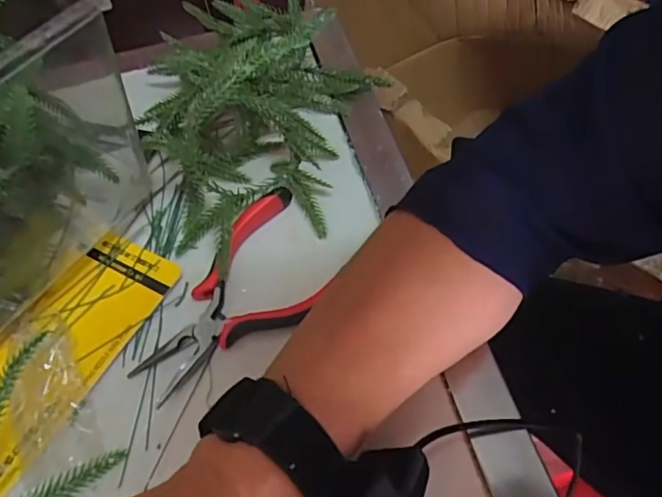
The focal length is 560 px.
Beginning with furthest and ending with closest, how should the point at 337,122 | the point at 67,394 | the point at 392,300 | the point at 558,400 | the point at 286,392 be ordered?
the point at 558,400 → the point at 337,122 → the point at 67,394 → the point at 392,300 → the point at 286,392

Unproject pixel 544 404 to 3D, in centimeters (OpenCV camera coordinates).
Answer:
(18.8, 13.8, 49.1)

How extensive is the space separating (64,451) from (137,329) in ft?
0.228

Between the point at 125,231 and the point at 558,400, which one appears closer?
the point at 125,231

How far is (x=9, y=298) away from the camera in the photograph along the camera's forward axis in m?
0.315

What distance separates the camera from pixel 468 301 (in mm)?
257

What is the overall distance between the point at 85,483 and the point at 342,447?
0.141 meters

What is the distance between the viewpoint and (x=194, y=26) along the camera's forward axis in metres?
0.927

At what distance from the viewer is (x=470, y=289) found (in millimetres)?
254

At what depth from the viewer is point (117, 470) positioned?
273mm

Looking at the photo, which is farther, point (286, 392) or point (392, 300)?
point (392, 300)

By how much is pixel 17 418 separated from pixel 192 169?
0.163 meters

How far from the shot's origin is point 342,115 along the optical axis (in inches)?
15.72

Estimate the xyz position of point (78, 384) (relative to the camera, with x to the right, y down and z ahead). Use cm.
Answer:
(-13.2, 7.1, 29.3)

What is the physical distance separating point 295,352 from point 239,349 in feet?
0.308

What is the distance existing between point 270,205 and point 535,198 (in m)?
0.157

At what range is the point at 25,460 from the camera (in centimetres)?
27.6

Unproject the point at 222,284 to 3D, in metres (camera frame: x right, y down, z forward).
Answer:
(-0.061, 0.020, 0.316)

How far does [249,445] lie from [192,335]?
0.398 ft

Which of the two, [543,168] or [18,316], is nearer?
[543,168]

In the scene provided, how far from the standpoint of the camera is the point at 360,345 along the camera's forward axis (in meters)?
0.222

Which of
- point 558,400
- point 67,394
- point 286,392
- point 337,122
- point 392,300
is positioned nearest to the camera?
point 286,392

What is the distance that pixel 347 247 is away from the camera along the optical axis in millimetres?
336
